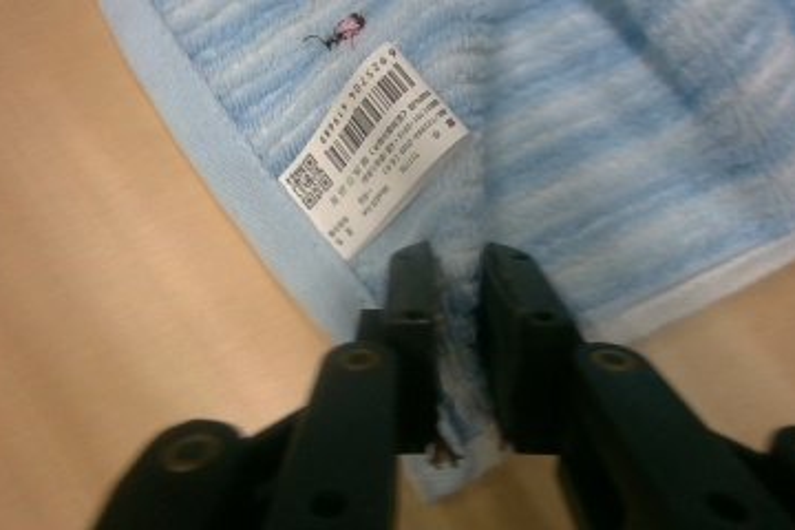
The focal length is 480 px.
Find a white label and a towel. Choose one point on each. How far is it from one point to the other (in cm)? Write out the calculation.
White label: pixel (372, 149), depth ~ 12.1 cm
Towel: pixel (630, 122), depth ~ 12.3 cm
Offset in the image plane ~ 6.7 cm
Depth offset = 12.3 - 12.1 = 0.2 cm
Straight-line distance = sqrt(offset in the image plane**2 + depth offset**2) = sqrt(6.7**2 + 0.2**2) = 6.7 cm
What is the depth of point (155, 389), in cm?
13.5
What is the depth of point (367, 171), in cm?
12.2
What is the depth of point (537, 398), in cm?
7.8
